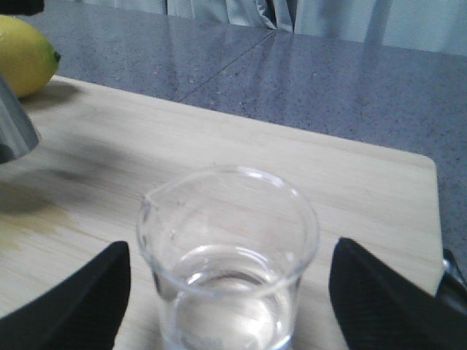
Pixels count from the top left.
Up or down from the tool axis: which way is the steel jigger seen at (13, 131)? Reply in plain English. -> For pointing at the steel jigger seen at (13, 131), the required vertical shift in the gripper frame is up.
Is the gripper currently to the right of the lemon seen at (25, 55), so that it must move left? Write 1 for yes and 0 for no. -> 1
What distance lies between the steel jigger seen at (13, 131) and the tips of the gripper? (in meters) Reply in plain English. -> The distance separating the steel jigger seen at (13, 131) from the fingertips is 0.126 m.
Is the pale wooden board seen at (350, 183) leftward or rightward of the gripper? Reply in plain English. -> To bring the tool in line with the pale wooden board seen at (350, 183), nudge it right.
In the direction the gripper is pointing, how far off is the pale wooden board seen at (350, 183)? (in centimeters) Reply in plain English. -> The axial distance from the jaws to the pale wooden board seen at (350, 183) is 9.1 cm.
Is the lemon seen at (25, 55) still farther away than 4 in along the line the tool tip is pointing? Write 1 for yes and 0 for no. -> 1
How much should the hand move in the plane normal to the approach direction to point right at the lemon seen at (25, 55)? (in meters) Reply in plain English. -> The sideways and vertical offset from the gripper's axis to the lemon seen at (25, 55) is 0.150 m left and 0.056 m up.
